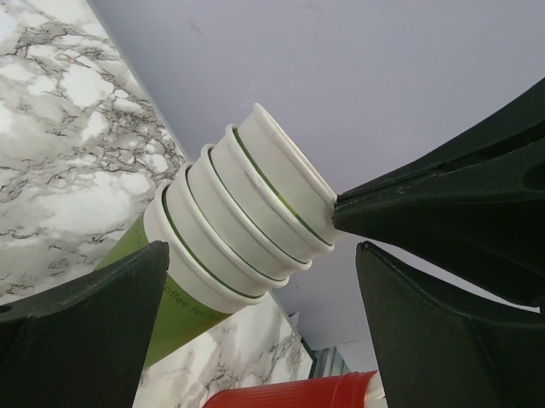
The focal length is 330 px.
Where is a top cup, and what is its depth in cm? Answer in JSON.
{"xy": [275, 156], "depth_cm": 14.3}
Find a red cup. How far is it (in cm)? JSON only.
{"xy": [343, 391], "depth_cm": 23.5}
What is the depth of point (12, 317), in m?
0.068
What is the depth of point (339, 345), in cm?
52.2
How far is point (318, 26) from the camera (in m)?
0.352
